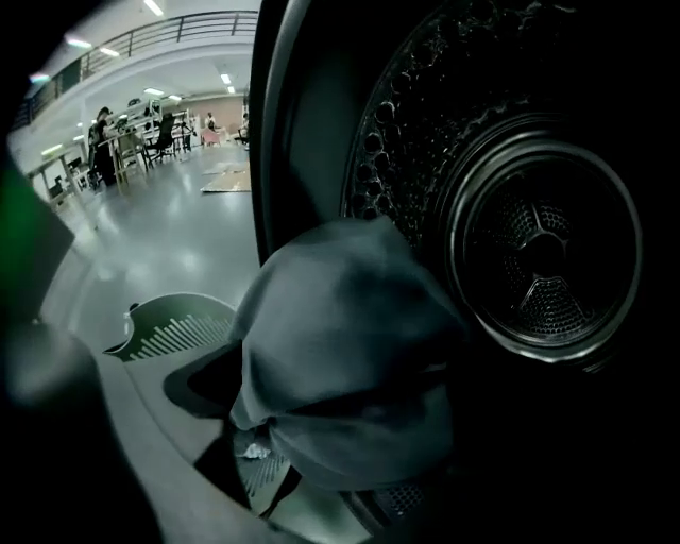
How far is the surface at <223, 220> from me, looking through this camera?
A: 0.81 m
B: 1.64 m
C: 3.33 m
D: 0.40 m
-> A
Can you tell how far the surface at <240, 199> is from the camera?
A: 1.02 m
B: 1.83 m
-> A
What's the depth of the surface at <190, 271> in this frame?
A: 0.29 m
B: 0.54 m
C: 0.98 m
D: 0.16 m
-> B
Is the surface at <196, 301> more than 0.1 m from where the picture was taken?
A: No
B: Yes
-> B
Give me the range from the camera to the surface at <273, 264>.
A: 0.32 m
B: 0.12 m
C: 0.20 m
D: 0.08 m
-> B
